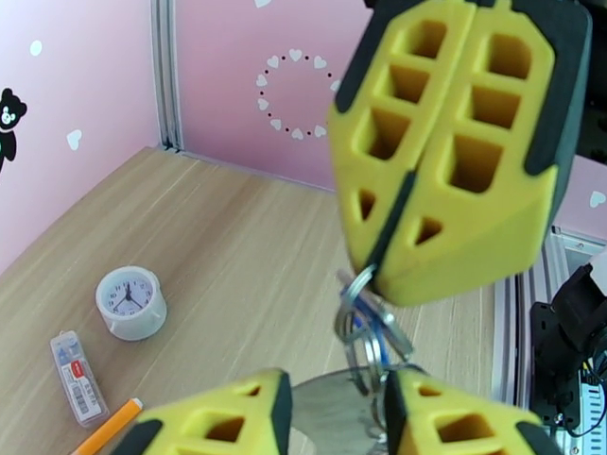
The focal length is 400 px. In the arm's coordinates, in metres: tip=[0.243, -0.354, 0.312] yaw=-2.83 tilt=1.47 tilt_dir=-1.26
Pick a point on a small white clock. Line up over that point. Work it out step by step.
Small white clock: at (130, 299)
Spot straight below the gripper: (347, 383)
Offset right in the image: about -0.231 m
Offset up in the image: about 0.223 m
Image right, in the arm's axes = (cos(yaw), sin(yaw)) = (cos(-2.83), sin(-2.83)) = (-0.952, -0.307)
Image up, in the arm's axes = (-sin(yaw), cos(yaw)) = (0.307, -0.952)
Move = offset right * image right + offset up * image up = -0.231 * (-0.952, -0.307) + 0.223 * (0.307, -0.952) = (0.288, -0.141) m
New position = tip + move = (0.243, -0.354) + (0.288, -0.141) = (0.531, -0.495) m
Distance to move = sqrt(0.288^2 + (-0.141)^2) = 0.321 m
Lined up before moving (within 0.02 m)? 0.321 >= 0.02, so no
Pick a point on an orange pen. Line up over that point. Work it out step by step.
Orange pen: at (127, 412)
Spot straight below the gripper: (347, 383)
Offset right in the image: about -0.197 m
Offset up in the image: about 0.083 m, after correcting for the viewing angle (in raw pixels, the point is below the landing spot)
Image right, in the arm's axes = (cos(yaw), sin(yaw)) = (cos(-2.83), sin(-2.83)) = (-0.952, -0.307)
Image up, in the arm's axes = (-sin(yaw), cos(yaw)) = (0.307, -0.952)
Move = offset right * image right + offset up * image up = -0.197 * (-0.952, -0.307) + 0.083 * (0.307, -0.952) = (0.213, -0.019) m
New position = tip + move = (0.243, -0.354) + (0.213, -0.019) = (0.456, -0.373) m
Distance to move = sqrt(0.213^2 + (-0.019)^2) = 0.214 m
Lined up before moving (within 0.02 m)? 0.214 >= 0.02, so no
